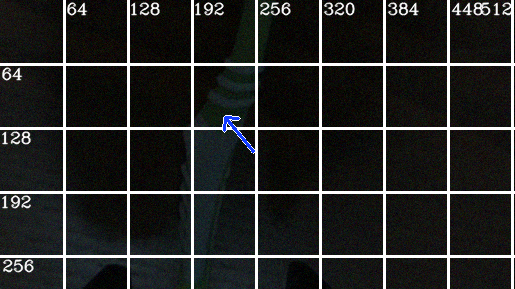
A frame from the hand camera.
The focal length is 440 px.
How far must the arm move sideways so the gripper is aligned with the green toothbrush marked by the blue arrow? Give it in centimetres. right 0.7
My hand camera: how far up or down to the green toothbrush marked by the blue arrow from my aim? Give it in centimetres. up 3.4
